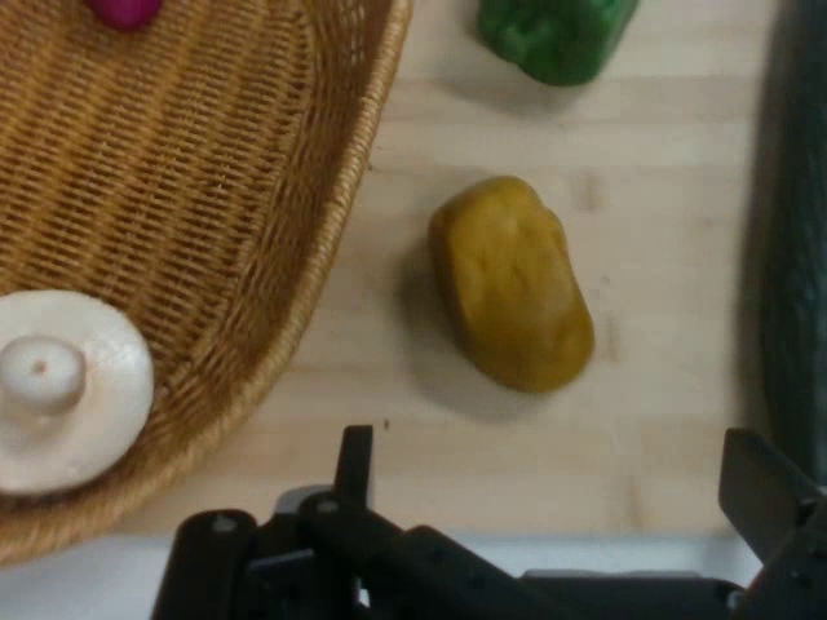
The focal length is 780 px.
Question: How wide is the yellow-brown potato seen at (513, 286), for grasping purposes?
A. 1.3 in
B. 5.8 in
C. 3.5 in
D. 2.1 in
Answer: D

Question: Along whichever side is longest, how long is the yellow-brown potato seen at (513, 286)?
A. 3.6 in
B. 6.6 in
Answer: A

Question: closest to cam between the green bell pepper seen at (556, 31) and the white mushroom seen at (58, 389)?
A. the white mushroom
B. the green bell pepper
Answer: A

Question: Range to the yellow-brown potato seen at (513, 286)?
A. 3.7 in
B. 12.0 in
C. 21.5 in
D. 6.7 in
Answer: B

